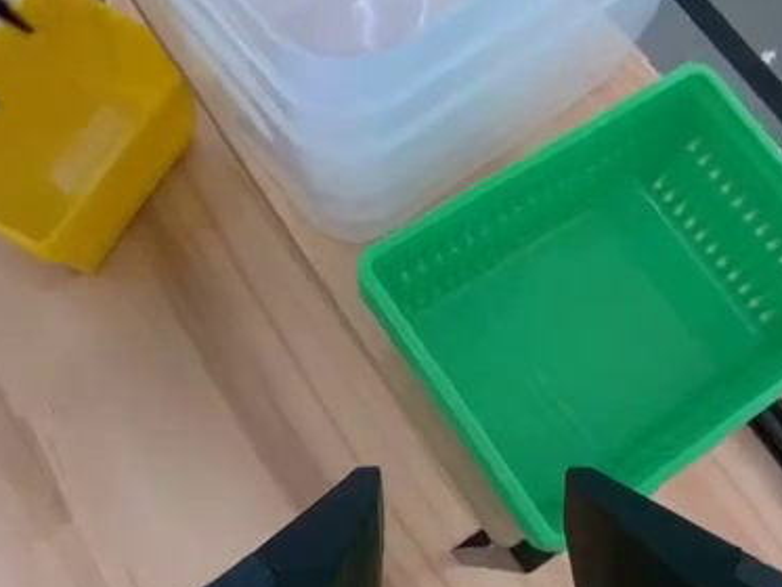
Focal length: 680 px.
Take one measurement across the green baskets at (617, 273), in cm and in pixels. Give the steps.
Real size ≈ 11.2 cm
Endpoints: (536, 155), (727, 433)
Size in the image = sqrt((727 - 536)^2 + (433 - 155)^2) = 337 px
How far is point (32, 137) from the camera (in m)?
0.443
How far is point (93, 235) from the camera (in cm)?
41.5
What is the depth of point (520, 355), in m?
0.270
